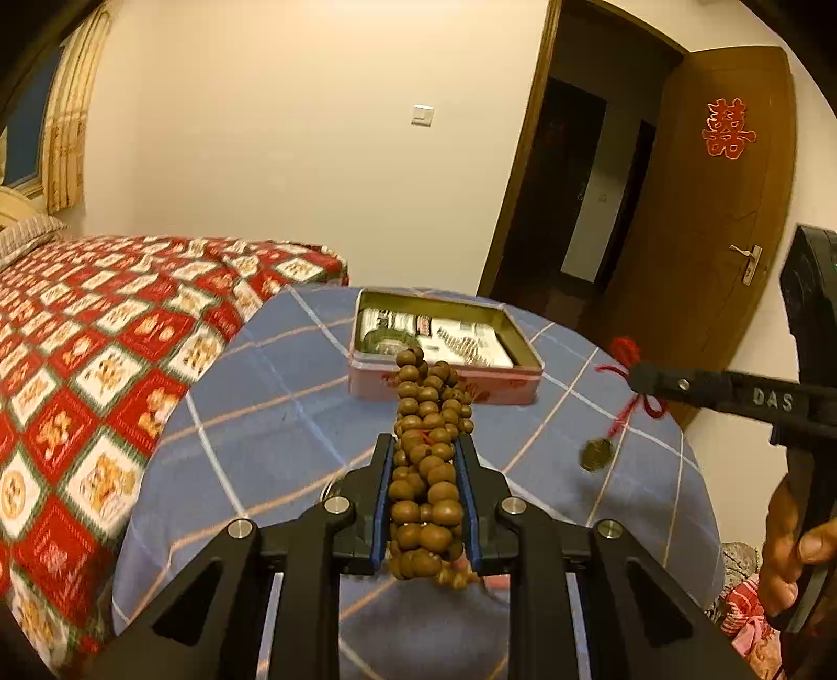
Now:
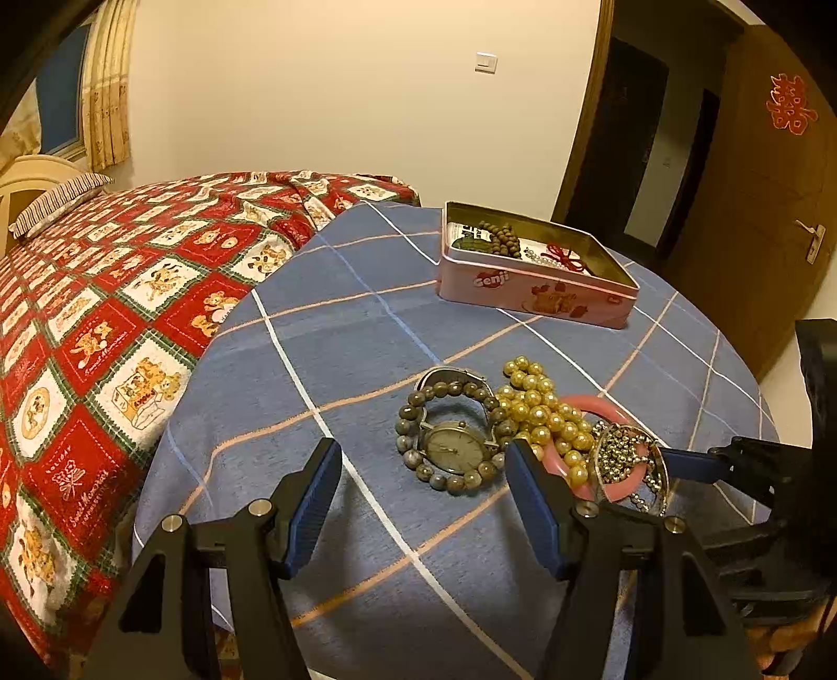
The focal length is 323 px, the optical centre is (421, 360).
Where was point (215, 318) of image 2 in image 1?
[158, 416]
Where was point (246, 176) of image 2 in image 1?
[185, 244]
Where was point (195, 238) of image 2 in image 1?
[136, 326]
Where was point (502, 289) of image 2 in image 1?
hidden
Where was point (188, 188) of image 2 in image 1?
[132, 252]
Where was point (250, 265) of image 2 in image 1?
[185, 361]
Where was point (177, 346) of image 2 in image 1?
[129, 444]
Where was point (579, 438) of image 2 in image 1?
hidden
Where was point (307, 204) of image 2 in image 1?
[237, 289]
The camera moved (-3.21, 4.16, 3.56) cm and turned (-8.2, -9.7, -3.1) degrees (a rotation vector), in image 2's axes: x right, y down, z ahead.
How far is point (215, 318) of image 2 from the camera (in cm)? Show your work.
Same point in image 1: (158, 416)
Lens distortion: too large to triangulate
Estimated depth ≈ 23.3 cm
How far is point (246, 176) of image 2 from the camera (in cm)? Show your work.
Same point in image 1: (185, 244)
Lens distortion: too large to triangulate
Estimated depth ≈ 56.7 cm
